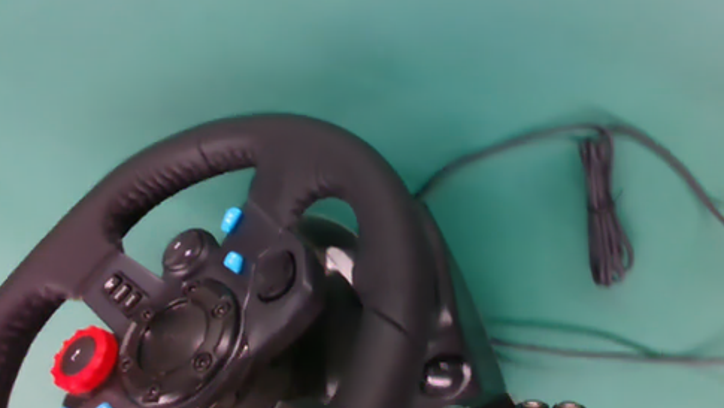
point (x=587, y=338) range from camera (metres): 0.465
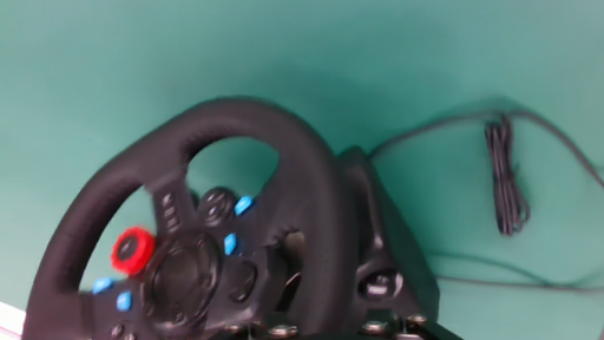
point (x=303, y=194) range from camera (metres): 0.340
